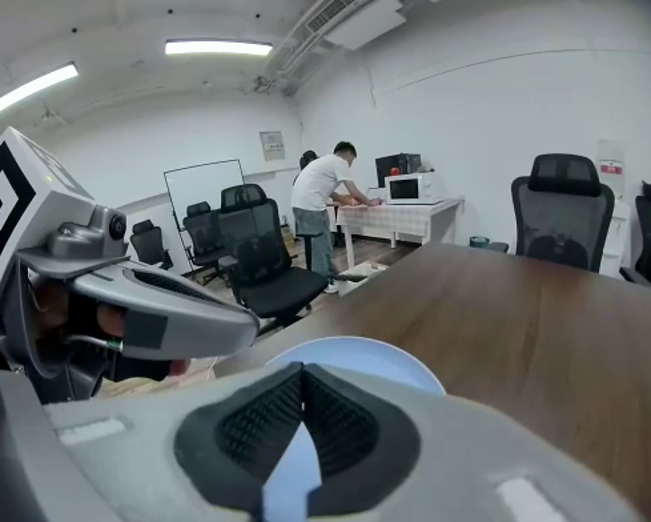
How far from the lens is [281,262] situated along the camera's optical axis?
1.521 m

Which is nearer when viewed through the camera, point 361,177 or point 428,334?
point 428,334

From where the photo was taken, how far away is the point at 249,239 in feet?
4.593

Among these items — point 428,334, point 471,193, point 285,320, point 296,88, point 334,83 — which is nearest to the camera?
point 428,334

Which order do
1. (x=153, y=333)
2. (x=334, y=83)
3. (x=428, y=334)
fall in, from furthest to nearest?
(x=334, y=83)
(x=428, y=334)
(x=153, y=333)

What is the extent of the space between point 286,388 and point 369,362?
0.791 feet

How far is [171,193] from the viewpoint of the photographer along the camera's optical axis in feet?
7.811

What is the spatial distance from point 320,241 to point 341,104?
106.97 inches

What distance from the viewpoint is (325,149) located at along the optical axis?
3.542 m

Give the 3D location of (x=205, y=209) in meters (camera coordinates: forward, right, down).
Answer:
(2.613, -1.743, -0.767)

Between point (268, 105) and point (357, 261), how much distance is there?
3.459 m

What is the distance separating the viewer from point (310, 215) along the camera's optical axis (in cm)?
168.2

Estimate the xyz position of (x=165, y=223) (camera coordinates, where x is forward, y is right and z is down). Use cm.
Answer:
(263.7, -254.4, -62.6)

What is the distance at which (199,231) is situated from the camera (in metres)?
2.531

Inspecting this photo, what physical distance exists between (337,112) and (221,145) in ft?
6.838

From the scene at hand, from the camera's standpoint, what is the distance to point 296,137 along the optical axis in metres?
3.810

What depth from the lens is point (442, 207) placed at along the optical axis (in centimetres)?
169.6

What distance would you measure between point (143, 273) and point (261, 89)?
14.780 feet

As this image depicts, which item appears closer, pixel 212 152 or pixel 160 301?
pixel 160 301

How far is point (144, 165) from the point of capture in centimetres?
225.4

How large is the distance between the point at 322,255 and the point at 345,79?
3035 millimetres

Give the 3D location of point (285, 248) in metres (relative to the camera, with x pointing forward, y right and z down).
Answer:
(1.565, -0.312, -0.101)

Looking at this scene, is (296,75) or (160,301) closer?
(160,301)
